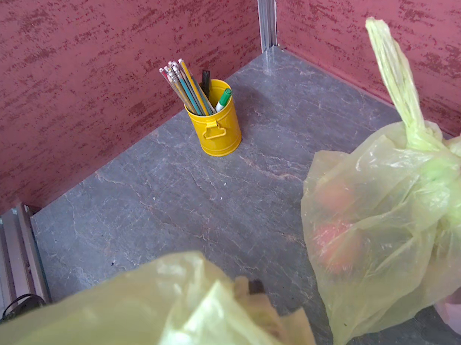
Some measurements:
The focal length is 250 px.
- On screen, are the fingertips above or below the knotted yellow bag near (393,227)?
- Below.
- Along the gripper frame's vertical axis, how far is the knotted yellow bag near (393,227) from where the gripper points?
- Down 0.091 m.
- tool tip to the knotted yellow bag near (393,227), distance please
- About 0.231 m.
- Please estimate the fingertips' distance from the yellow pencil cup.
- About 0.373 m.
